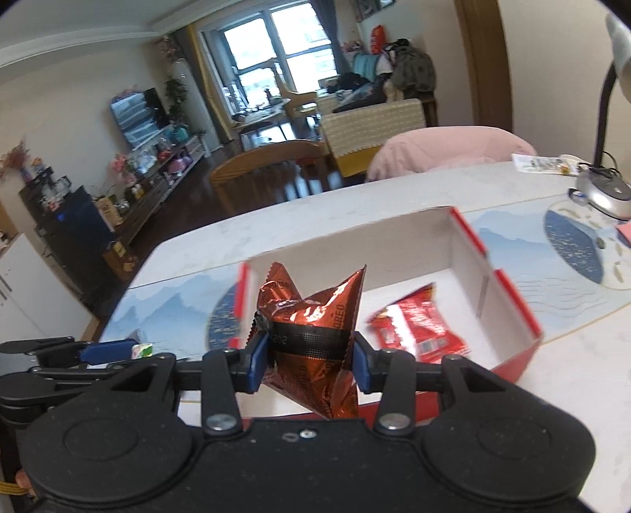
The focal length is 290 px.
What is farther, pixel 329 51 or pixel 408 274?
pixel 329 51

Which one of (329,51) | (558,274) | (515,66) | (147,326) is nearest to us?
(558,274)

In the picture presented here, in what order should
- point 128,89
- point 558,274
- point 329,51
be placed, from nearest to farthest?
point 558,274, point 128,89, point 329,51

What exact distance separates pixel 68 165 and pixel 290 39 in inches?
145.00

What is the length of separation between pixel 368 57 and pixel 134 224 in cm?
315.3

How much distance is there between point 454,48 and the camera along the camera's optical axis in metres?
1.405

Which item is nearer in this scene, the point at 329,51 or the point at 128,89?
the point at 128,89

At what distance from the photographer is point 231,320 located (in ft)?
1.507

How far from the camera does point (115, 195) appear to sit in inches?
99.62

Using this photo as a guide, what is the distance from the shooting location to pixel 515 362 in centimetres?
18.8

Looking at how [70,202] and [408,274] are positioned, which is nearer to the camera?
[408,274]

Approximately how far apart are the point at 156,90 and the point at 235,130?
174.1cm

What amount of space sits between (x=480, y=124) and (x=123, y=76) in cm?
412.3

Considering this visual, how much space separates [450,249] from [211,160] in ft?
14.339

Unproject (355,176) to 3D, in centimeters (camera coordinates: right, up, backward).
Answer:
(33.7, 68.8, -207.8)

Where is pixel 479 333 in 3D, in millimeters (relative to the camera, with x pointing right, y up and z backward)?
(209, -78, -312)

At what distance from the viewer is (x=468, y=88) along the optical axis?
1.593 m

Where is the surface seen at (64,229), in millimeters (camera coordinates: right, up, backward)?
(-1881, 310, -1660)

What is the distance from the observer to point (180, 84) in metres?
3.525

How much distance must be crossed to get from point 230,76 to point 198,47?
0.807 meters

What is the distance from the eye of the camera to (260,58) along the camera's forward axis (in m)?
3.856

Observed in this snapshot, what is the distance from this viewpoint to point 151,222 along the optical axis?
9.745 ft

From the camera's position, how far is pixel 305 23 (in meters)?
3.409
